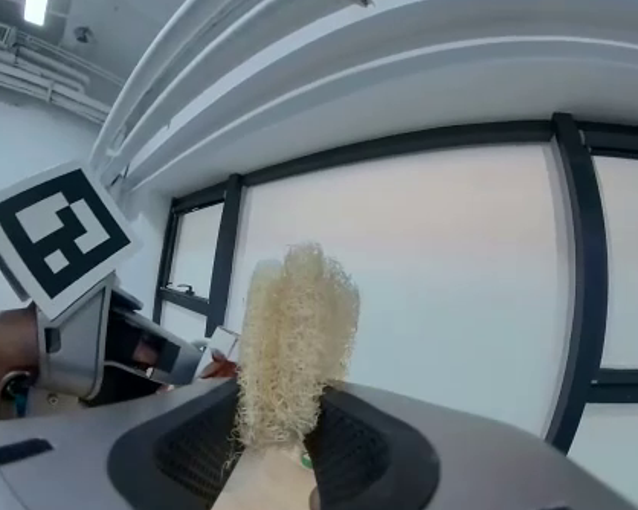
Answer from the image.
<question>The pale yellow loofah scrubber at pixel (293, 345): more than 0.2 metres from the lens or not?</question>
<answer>No.</answer>
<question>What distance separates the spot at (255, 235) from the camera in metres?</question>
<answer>1.321</answer>
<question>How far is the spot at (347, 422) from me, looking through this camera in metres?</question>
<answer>0.075</answer>
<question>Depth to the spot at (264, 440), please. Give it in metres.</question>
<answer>0.078</answer>
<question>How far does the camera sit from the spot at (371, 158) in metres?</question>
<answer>1.032</answer>
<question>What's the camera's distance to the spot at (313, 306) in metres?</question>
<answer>0.103</answer>
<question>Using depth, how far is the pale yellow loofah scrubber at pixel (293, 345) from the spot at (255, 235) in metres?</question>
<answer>1.285</answer>
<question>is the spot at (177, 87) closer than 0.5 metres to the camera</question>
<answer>No.</answer>
